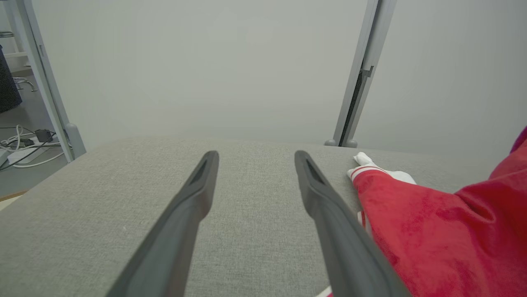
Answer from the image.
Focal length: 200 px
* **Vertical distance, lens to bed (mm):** 190
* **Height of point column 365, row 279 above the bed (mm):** 136
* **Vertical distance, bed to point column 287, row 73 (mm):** 96
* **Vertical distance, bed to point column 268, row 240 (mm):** 0
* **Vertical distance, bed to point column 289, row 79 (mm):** 77
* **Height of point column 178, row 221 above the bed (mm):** 136
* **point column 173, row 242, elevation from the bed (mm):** 134
